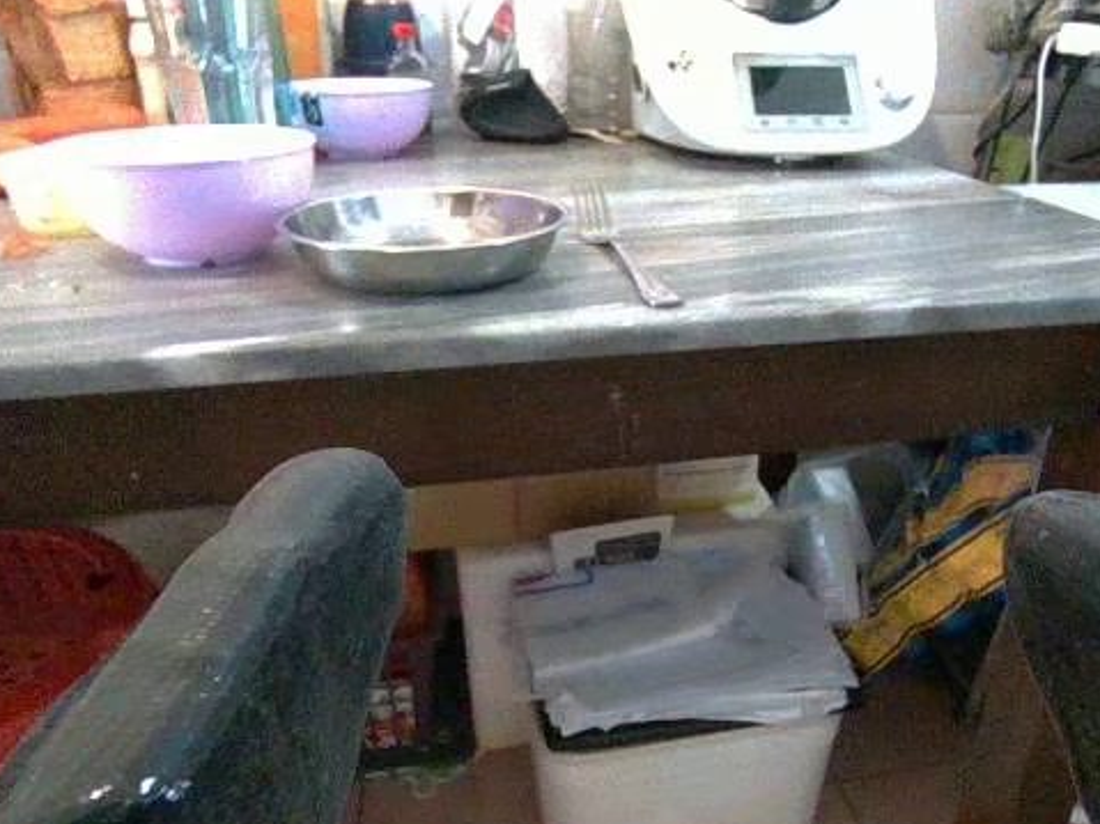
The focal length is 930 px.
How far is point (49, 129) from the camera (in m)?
0.739
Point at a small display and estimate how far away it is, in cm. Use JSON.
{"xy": [802, 90], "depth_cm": 78.7}
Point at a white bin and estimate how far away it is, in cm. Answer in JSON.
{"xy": [683, 802], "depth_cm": 89.7}
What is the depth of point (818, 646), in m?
0.867
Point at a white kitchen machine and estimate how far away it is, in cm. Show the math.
Pixel: (775, 44)
Opposite edges: (628, 32), (935, 32)
Size in the image = 935 - 628 = 307 px
Physical size: about 27.7 cm
Depth = focal length * physical size / size in the image = 930 * 27.7 / 307 = 83.9 cm
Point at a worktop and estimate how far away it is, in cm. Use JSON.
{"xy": [871, 246], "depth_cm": 56.1}
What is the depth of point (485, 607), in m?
0.941
